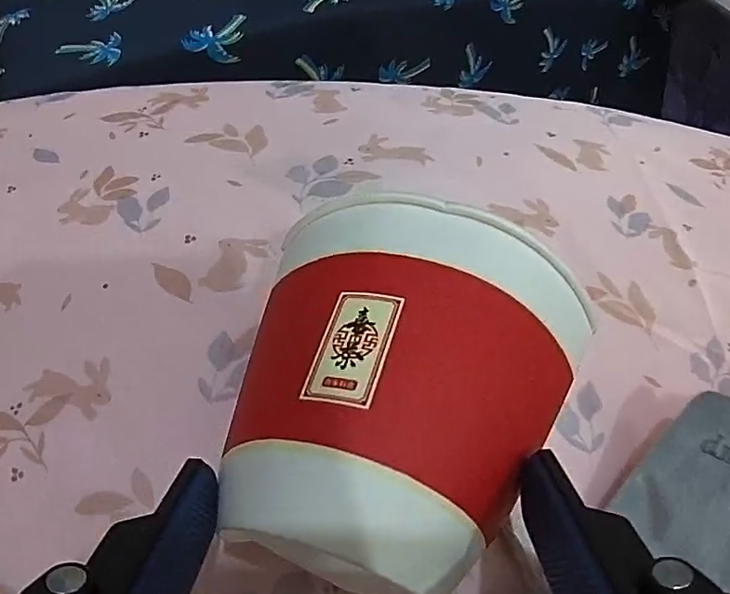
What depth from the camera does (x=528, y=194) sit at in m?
0.21

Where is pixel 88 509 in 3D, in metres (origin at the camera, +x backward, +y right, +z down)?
(-0.131, -0.073, 0.055)

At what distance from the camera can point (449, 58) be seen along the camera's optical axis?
46.2cm

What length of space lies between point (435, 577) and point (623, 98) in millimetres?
702

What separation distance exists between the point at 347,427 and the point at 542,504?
1.60 inches

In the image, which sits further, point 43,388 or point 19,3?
point 19,3

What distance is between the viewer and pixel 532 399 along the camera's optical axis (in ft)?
0.40

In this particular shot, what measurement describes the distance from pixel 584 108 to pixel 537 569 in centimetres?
22.9

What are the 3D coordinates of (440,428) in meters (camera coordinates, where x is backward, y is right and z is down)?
(-0.106, 0.014, 0.025)

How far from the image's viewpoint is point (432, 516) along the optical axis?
0.323 ft

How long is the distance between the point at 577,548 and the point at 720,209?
0.713 feet

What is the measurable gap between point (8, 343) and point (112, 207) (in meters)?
0.07

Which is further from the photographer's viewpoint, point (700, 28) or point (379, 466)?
point (700, 28)

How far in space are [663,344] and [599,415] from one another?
4.3 cm

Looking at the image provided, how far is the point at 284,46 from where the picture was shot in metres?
0.37

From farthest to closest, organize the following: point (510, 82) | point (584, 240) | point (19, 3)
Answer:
point (510, 82)
point (19, 3)
point (584, 240)

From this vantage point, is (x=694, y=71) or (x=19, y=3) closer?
(x=19, y=3)

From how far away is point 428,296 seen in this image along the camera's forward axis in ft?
0.40

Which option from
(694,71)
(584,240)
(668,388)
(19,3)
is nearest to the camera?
(668,388)

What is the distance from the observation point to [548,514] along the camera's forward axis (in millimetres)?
98

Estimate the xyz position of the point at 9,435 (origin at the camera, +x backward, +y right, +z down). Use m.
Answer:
(-0.141, -0.104, 0.040)

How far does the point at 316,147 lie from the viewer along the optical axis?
0.23 m

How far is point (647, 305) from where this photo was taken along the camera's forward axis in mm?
188
